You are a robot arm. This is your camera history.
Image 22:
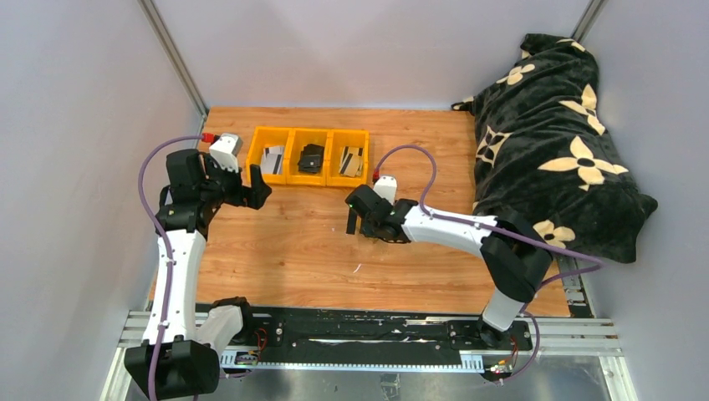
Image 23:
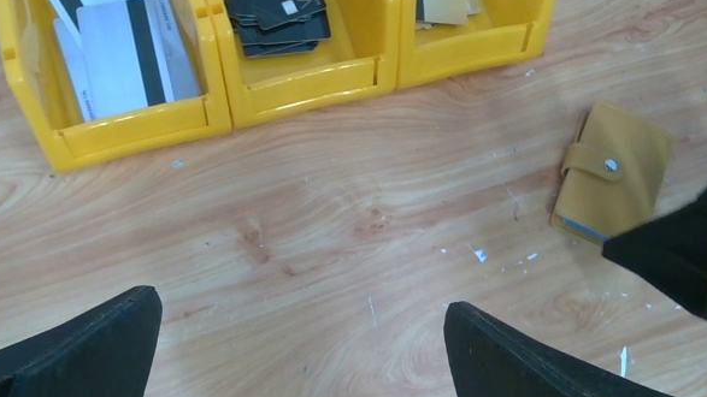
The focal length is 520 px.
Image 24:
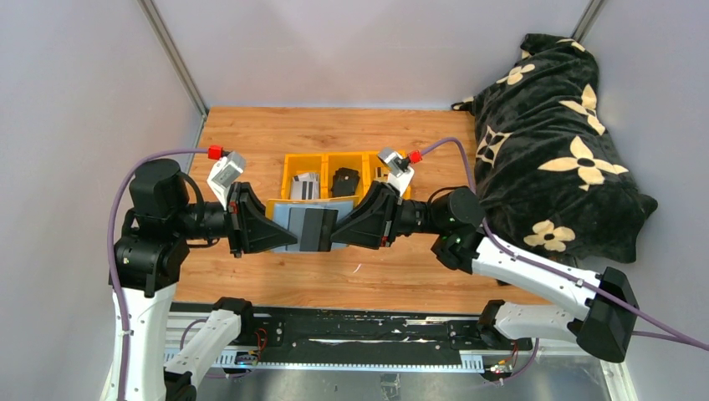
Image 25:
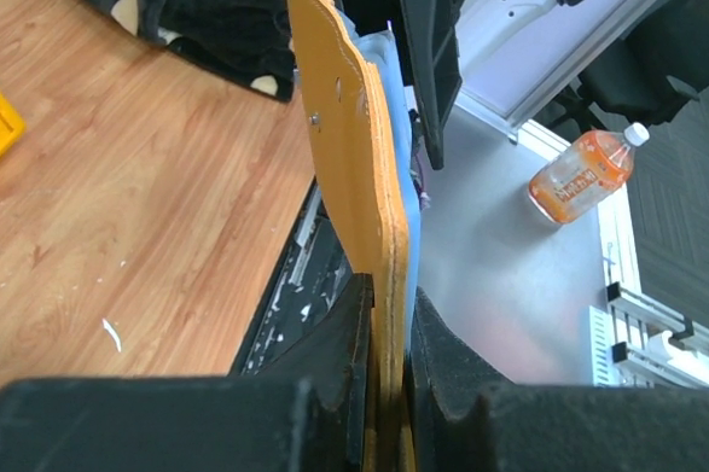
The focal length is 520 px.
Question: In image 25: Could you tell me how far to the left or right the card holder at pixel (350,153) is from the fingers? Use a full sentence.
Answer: The side-to-side move that centers the gripper on the card holder at pixel (350,153) is 0.9 centimetres left.

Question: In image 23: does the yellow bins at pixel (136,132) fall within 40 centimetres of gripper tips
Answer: Yes

